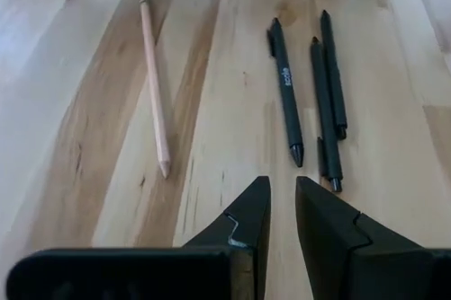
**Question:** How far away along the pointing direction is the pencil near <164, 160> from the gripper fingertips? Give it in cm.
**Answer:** 7.2

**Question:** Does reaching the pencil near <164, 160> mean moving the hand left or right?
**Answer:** left

